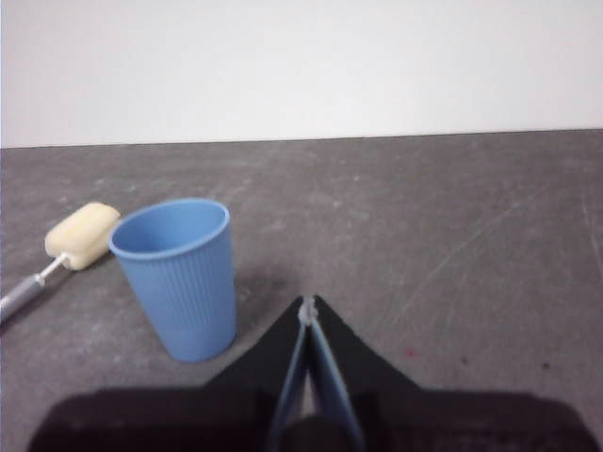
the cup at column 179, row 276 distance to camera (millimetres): 266
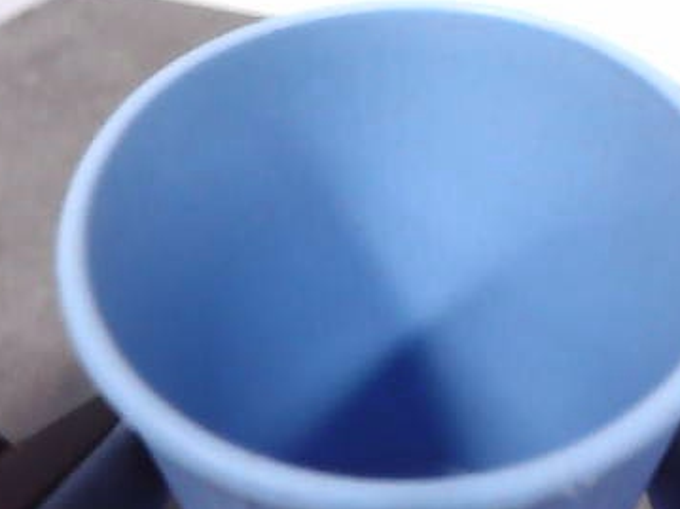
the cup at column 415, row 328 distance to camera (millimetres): 152
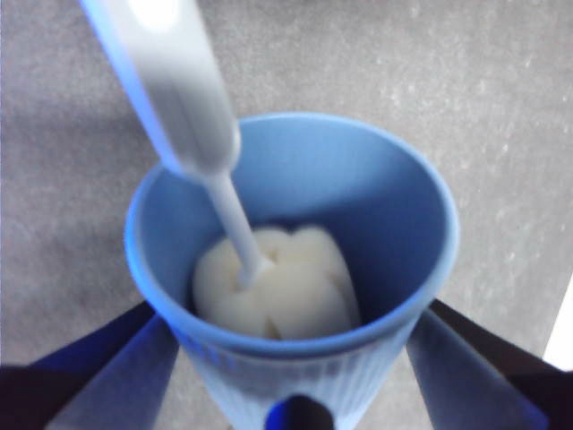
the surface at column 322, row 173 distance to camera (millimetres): 124
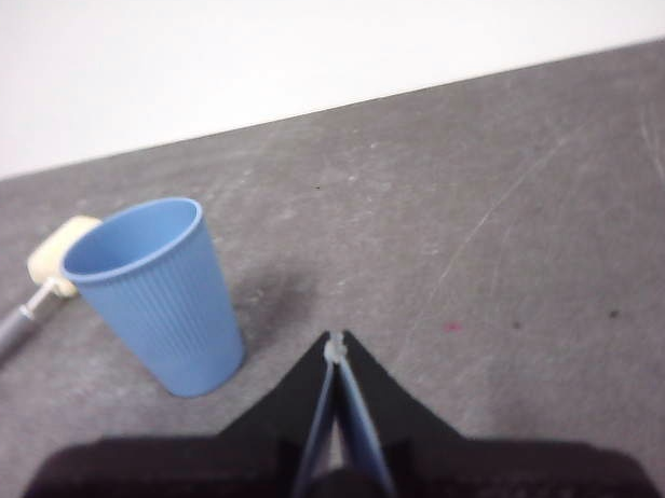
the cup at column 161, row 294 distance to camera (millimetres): 262
